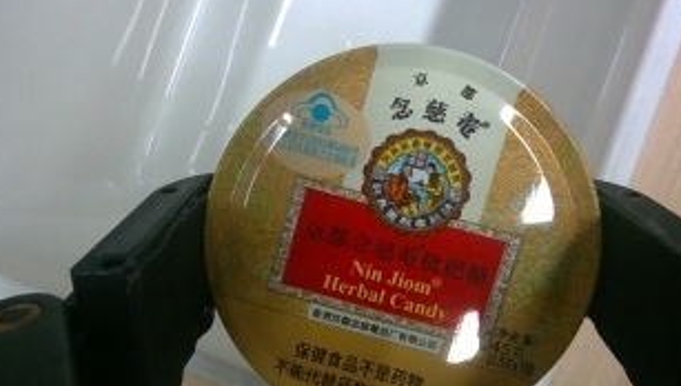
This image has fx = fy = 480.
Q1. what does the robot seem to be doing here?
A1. gripping and holding a candy tin

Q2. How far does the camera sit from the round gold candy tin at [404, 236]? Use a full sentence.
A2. The round gold candy tin at [404, 236] lies at roughly 8.2 cm from the camera.

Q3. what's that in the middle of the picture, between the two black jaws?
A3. it's a round tin of nin jiom herbal candy.

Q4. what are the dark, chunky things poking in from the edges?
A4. black gripper fingers

